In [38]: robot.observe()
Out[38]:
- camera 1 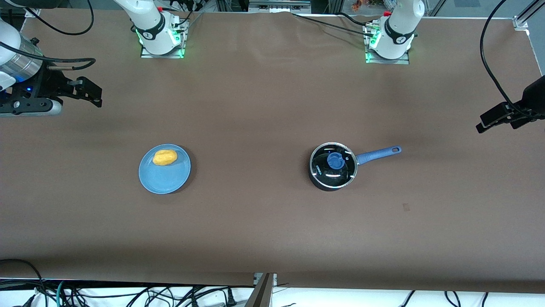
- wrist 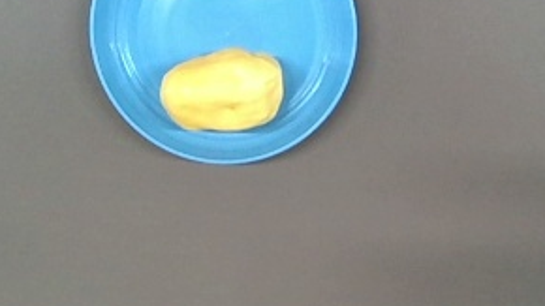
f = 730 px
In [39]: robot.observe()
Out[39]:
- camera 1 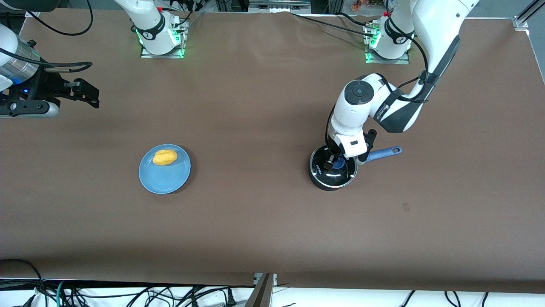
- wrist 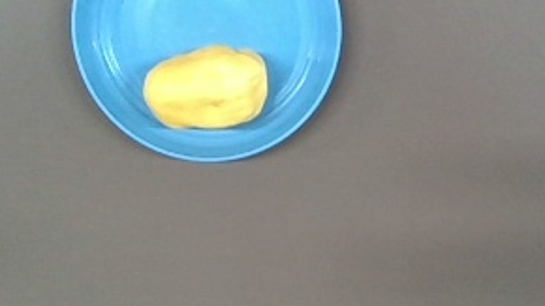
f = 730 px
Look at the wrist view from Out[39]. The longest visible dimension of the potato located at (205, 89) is 89 mm.
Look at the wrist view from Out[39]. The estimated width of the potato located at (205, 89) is 58 mm.
